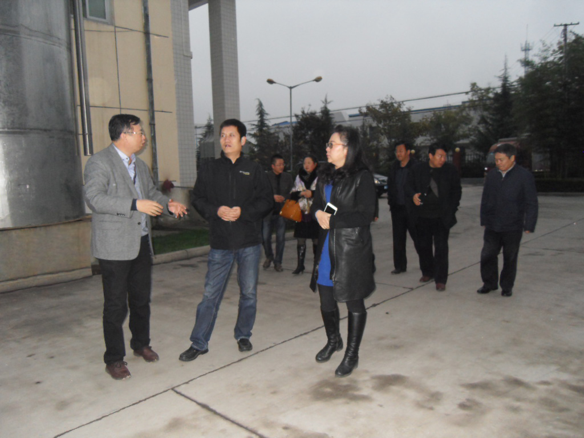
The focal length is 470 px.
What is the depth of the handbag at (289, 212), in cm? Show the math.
Opposite edges: (280, 210), (302, 218)
Real size ≈ 30.2 cm
Size in pixels = √((302 − 280)² + (218 − 210)²) = 23 px
Depth = focal length × real size / size in pixels = 470 × 30.2 / 23 = 617.1 cm
